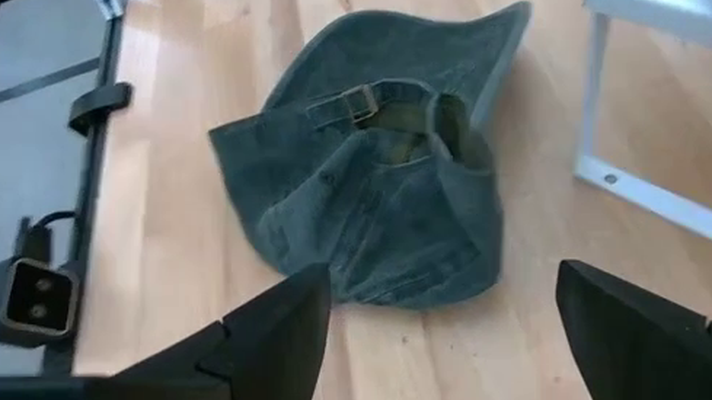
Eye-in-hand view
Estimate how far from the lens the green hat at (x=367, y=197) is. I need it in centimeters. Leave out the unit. 28.6
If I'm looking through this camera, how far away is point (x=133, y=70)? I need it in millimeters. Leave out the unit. 451
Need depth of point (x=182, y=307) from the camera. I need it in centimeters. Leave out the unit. 31.1
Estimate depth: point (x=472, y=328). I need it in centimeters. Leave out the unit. 24.7
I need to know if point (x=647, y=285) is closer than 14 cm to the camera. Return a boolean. False
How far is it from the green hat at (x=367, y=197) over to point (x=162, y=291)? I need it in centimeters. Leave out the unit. 15.3
